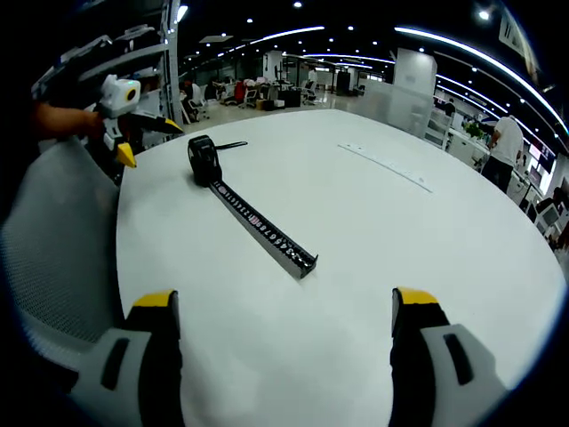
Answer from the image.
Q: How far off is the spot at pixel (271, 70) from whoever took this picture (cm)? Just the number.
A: 453.7
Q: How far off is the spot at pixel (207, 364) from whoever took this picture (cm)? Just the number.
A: 11.8
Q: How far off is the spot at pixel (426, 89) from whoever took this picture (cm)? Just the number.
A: 307.1
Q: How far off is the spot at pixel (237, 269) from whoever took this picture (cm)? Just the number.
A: 20.1
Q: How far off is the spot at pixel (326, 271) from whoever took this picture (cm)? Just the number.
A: 20.3
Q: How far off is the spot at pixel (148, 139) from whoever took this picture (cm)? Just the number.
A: 81.6
